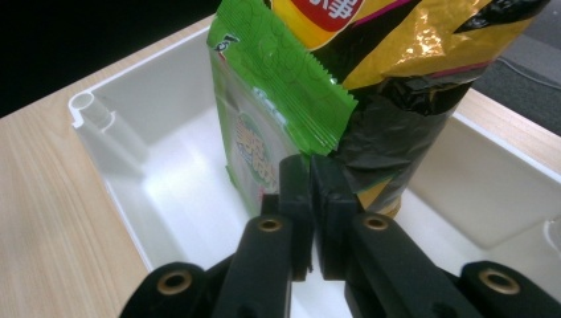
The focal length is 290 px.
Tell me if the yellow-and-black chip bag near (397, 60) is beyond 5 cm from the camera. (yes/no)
yes
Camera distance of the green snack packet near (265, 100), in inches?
That's 5.0 in.
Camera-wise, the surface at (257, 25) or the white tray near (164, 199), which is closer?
Looks like the surface at (257, 25).
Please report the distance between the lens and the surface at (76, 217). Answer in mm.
252 mm or so.
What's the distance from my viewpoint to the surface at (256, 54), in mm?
Around 134 mm.
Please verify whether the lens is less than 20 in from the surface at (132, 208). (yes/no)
yes
